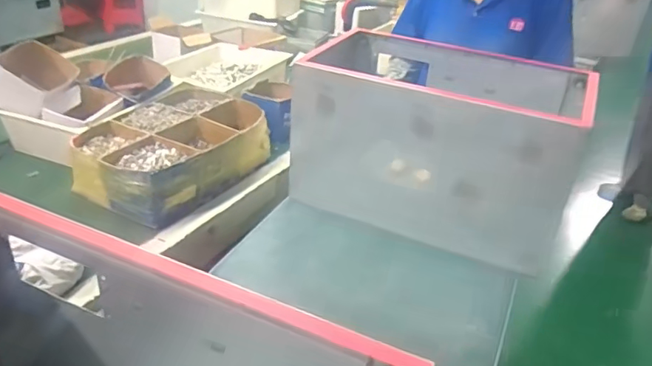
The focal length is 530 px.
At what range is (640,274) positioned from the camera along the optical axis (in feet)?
7.100

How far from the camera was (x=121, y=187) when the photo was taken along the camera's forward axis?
40.23 inches

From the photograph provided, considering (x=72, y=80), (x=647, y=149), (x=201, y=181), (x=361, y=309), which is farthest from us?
(x=647, y=149)

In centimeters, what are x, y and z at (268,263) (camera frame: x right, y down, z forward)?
(-10.3, 14.5, 94.9)

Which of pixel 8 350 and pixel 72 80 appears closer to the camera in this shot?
pixel 8 350

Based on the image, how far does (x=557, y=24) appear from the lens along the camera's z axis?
4.105 feet

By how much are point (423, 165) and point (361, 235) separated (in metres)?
0.183

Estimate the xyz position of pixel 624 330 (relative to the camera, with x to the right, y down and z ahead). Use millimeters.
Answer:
(1145, 569, 2018)

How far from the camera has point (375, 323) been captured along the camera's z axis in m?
0.934

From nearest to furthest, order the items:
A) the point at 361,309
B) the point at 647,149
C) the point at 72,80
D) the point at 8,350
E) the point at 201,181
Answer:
the point at 8,350
the point at 361,309
the point at 201,181
the point at 72,80
the point at 647,149

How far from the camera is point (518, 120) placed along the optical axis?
89.6 centimetres

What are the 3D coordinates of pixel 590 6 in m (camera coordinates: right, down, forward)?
(1.067, -0.715, 2.122)

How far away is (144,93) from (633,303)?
1974 millimetres

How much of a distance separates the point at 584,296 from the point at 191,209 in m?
1.760

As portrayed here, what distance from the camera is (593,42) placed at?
2.232 m

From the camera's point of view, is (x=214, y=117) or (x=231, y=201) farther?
(x=214, y=117)

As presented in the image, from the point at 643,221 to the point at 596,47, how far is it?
859 millimetres

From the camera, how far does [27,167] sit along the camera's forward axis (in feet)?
3.922

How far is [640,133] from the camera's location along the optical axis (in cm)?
249.0

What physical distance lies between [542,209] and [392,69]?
2.247 feet

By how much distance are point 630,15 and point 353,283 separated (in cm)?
190.6

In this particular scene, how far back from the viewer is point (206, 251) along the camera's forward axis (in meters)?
1.030

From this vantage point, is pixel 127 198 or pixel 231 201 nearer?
pixel 127 198
